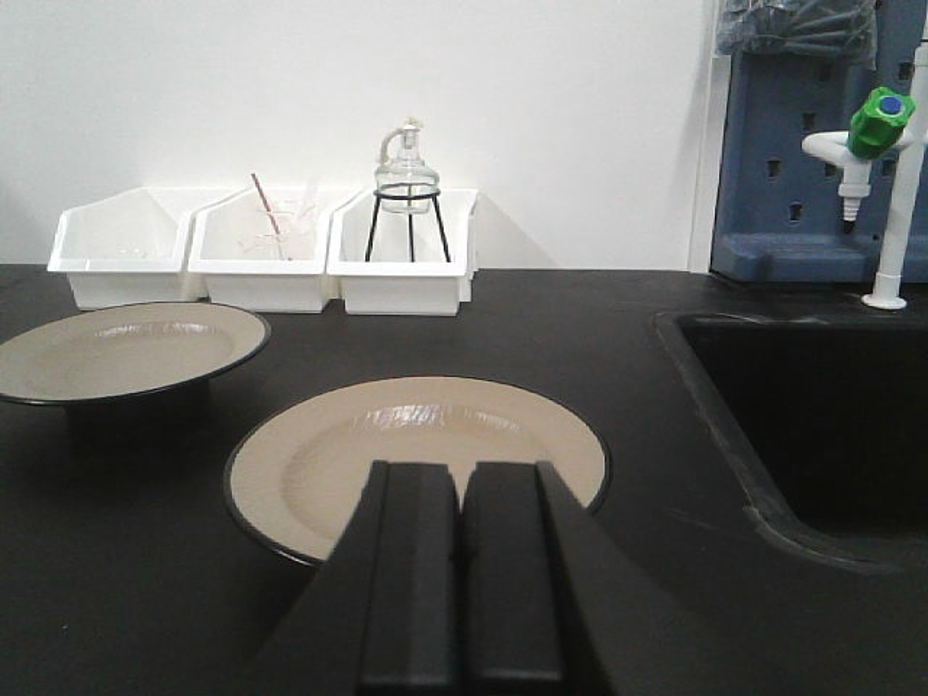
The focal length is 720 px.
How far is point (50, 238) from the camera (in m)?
1.051
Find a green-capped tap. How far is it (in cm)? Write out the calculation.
Location: (877, 123)
Edges: (858, 110), (898, 136)
Size in pixels = √((898 - 858)² + (136 - 110)²) = 48 px
Real size ≈ 3.8 cm
Depth = focal length × real size / size in pixels = 720 × 3.8 / 48 = 57.0 cm
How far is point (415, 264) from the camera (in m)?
0.779
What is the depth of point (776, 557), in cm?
40.9
